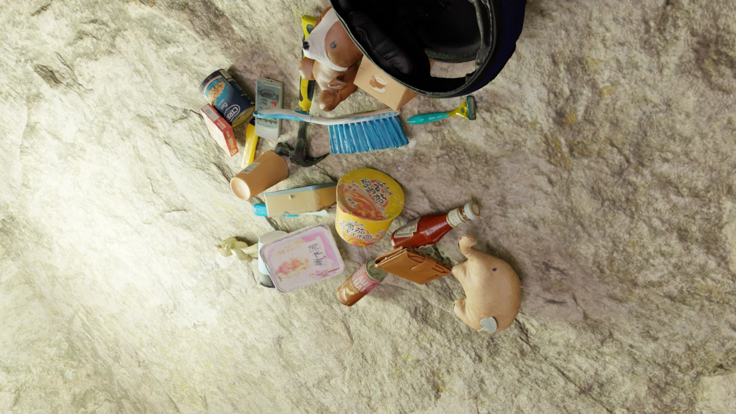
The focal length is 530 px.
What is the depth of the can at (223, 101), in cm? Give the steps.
Edge pixels: (207, 76), (247, 120)
Physical span ~ 13.0 cm
Apparent span = sqrt((247 - 207)**2 + (120 - 76)**2) = 59 px
Distance = focal length * physical span / apparent span = 530 * 13.0 / 59 = 116.8 cm
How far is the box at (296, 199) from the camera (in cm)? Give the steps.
Edge pixels: (265, 206), (336, 194)
Physical span ~ 15.8 cm
Apparent span = sqrt((336 - 265)**2 + (206 - 194)**2) = 72 px
Distance = focal length * physical span / apparent span = 530 * 15.8 / 72 = 116.3 cm
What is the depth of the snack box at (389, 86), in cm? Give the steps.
Edge pixels: (362, 58), (415, 97)
Physical span ~ 11.3 cm
Apparent span = sqrt((415 - 362)**2 + (97 - 58)**2) = 66 px
Distance = focal length * physical span / apparent span = 530 * 11.3 / 66 = 90.7 cm
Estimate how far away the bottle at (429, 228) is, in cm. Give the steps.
Edge pixels: (390, 241), (480, 214)
Physical span ~ 18.6 cm
Apparent span = sqrt((480 - 390)**2 + (241 - 214)**2) = 94 px
Distance = focal length * physical span / apparent span = 530 * 18.6 / 94 = 104.9 cm
